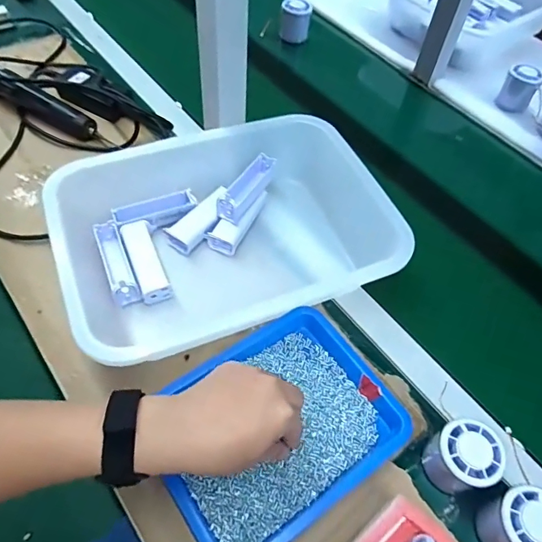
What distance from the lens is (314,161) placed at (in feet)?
1.86

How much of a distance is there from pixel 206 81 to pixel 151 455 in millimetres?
417

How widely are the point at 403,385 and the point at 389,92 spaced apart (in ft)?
2.56

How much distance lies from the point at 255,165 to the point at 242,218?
8.2 cm

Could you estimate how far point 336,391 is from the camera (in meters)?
0.45

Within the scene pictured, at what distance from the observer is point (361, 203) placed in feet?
1.73

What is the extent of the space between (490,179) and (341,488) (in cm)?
83.4

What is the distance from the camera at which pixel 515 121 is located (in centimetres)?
75.0

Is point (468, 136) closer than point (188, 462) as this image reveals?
No

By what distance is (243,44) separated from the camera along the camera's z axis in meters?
0.49

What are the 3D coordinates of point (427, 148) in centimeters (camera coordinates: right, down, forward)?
(36.8, -28.8, 104.1)

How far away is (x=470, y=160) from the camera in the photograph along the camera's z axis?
0.99m

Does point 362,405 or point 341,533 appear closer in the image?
point 341,533

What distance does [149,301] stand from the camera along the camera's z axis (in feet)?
1.65

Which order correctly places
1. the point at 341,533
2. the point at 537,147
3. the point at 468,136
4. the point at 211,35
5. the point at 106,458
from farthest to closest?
the point at 468,136
the point at 537,147
the point at 211,35
the point at 341,533
the point at 106,458

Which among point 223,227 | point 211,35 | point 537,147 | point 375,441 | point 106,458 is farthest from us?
point 537,147

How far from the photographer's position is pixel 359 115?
1072mm

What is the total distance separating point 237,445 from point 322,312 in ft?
0.72

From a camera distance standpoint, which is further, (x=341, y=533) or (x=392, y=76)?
(x=392, y=76)

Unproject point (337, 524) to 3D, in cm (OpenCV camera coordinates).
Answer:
(5.9, 22.6, 38.5)

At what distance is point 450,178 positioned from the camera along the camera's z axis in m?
1.04

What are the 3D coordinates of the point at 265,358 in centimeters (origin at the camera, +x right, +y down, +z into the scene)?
(-0.5, 9.4, 47.0)

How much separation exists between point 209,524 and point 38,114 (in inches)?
25.07
